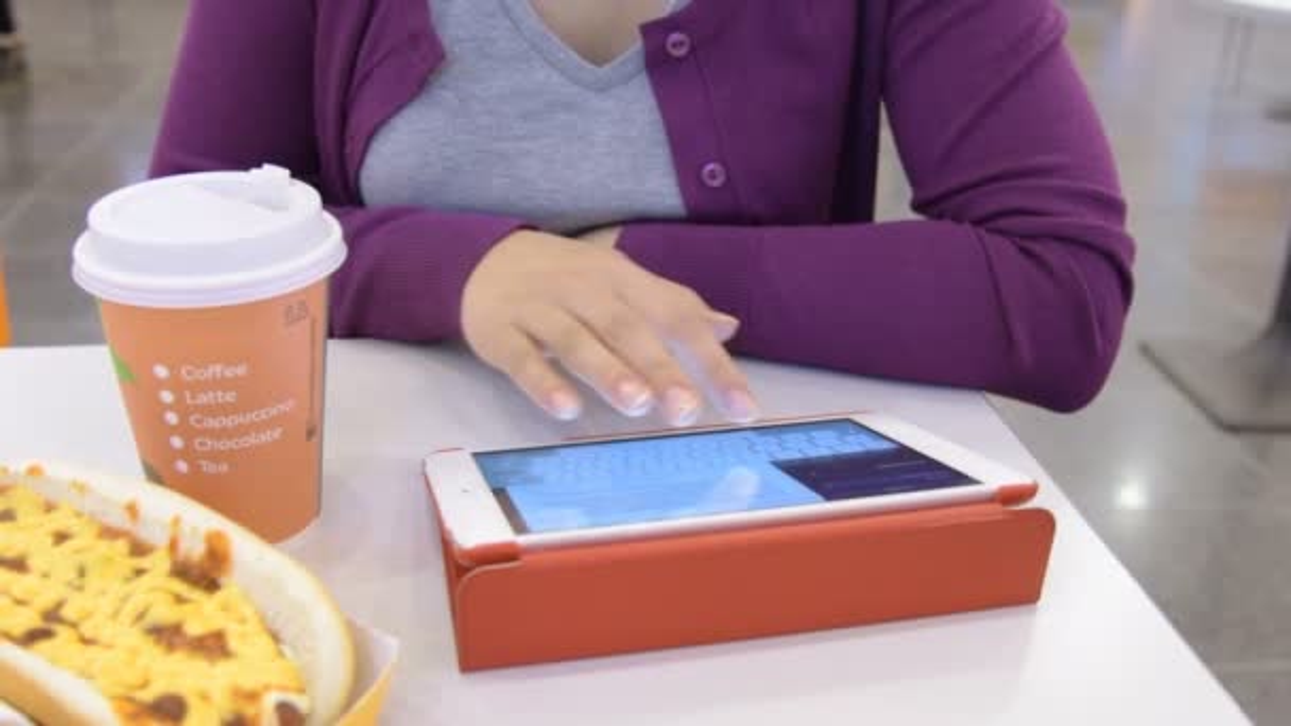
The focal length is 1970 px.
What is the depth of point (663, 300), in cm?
75.4
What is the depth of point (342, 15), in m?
0.91
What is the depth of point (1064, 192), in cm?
88.8
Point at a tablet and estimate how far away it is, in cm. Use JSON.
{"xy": [701, 482], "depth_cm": 67.5}
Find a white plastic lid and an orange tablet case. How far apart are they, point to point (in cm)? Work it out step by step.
White plastic lid: at (207, 240), depth ≈ 62.9 cm
Orange tablet case: at (746, 582), depth ≈ 64.1 cm
Offset across the image ≈ 20.5 cm
Depth offset = 64.1 - 62.9 = 1.2 cm
Straight-line distance = sqrt(offset across the image^2 + depth offset^2) = sqrt(20.5^2 + 1.2^2) = 20.5 cm
